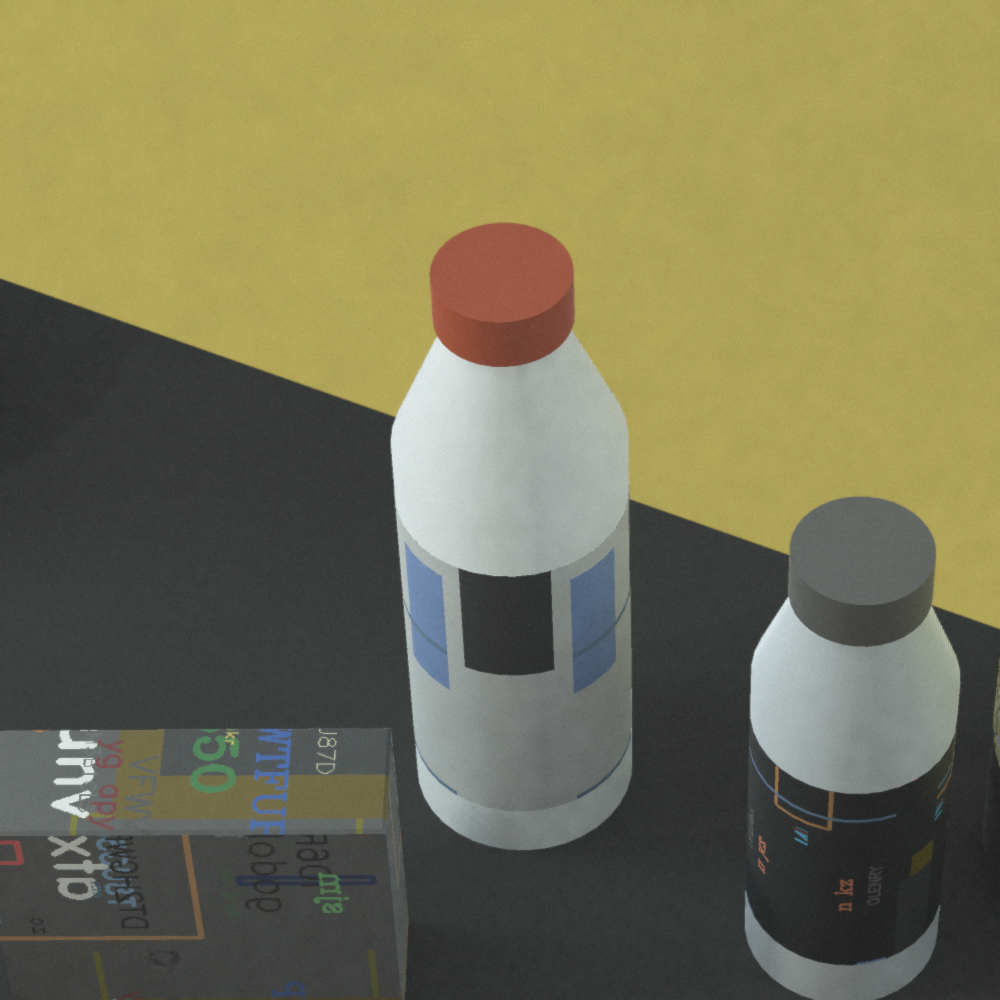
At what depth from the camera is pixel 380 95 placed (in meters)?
2.179

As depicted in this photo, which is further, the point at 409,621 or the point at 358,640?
the point at 358,640

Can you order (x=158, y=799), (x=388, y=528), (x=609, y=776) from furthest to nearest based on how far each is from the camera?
(x=388, y=528), (x=609, y=776), (x=158, y=799)

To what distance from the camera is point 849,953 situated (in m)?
0.808

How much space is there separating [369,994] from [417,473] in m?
0.123

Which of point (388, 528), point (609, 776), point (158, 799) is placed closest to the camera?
point (158, 799)

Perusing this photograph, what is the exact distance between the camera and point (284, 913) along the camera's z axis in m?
0.792

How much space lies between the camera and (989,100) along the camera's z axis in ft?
7.077

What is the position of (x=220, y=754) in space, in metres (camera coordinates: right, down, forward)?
(-0.061, 0.055, 0.785)

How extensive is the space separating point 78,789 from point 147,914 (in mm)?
34

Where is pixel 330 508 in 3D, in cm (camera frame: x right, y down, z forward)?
(-4.4, 0.2, 93.1)

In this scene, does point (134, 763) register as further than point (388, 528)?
No

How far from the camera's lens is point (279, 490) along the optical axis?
93.6 cm

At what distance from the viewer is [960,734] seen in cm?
87.4

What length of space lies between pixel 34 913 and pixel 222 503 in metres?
0.169

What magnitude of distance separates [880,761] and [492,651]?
95 millimetres

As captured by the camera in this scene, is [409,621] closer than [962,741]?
Yes

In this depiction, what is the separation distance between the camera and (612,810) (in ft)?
2.824

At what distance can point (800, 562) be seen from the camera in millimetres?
740

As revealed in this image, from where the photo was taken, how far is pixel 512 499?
2.520 feet

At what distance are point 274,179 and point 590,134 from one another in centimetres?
19.0

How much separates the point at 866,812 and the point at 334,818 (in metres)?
0.113

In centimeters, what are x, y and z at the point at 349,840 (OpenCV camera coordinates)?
(-3.2, 7.3, 77.2)
